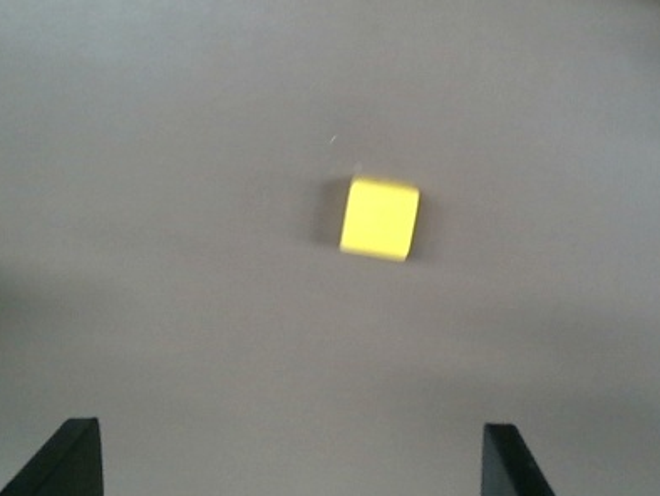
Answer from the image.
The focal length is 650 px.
(1) Distance of the point at (84, 195) from the lens? Measure in metres.
Solution: 0.524
(2) how far is it the point at (97, 495) to the point at (597, 91)
Measure in metres.
Solution: 0.460
(3) Quick one: the point at (97, 495) or the point at (597, 91), which is farther out from the camera?
Solution: point at (597, 91)
(4) Please report the distance between the lens and the point at (119, 295). Measure in metres.
Solution: 0.540
(5) So is the point at (200, 180) further from the camera than 1 metre, would you say? Return a boolean.
Solution: False
(6) How far does the camera sit from the point at (143, 161)? Measure in metres.
Solution: 0.517
